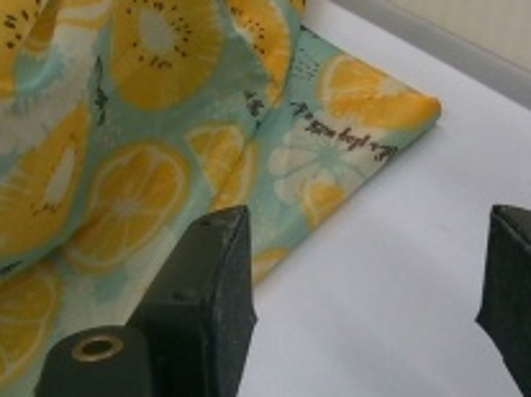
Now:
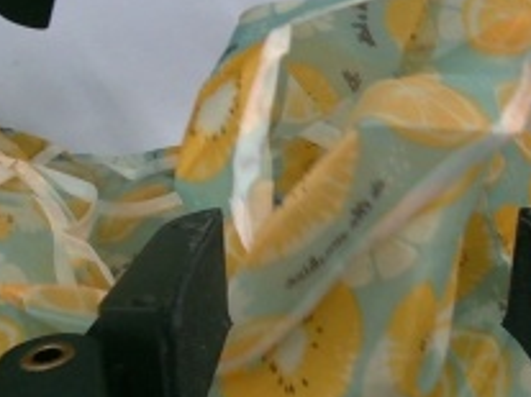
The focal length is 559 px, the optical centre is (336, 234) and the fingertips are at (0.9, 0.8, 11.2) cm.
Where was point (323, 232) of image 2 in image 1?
out of view
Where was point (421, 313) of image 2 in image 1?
out of view
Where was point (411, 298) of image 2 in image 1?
out of view
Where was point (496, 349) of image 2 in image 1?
[239, 137]
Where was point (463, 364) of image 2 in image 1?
[199, 158]
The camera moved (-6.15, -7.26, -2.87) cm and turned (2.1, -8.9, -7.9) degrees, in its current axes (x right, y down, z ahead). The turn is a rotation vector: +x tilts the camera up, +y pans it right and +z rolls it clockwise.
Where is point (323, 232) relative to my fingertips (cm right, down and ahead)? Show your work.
Match in image 1: out of view, so can't triangulate
Estimated depth ≈ 14.0 cm
Right of the camera = (x − centre x) × depth ÷ focal length = (323 − 336) × 14.0 ÷ 559 = -0.3 cm
Down from the camera = (y − centre y) × depth ÷ focal length = (232 − 234) × 14.0 ÷ 559 = -0.1 cm
Offset = (right, down, depth) − fingertips = (-0.3, -0.1, 14.0) − (0.9, 0.8, 11.2) = (-1.2, -0.9, 2.8) cm
Would the fingertips close on that exact spot? no
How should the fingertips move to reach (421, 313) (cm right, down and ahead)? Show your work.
Match in image 1: out of view, so can't triangulate
Estimated depth ≈ 14.9 cm
Right of the camera = (x − centre x) × depth ÷ focal length = (421 − 336) × 14.9 ÷ 559 = 2.3 cm
Down from the camera = (y − centre y) × depth ÷ focal length = (313 − 234) × 14.9 ÷ 559 = 2.1 cm
Offset = (right, down, depth) − fingertips = (2.3, 2.1, 14.9) − (0.9, 0.8, 11.2) = (1.4, 1.3, 3.7) cm
Would the fingertips close on that exact spot? no
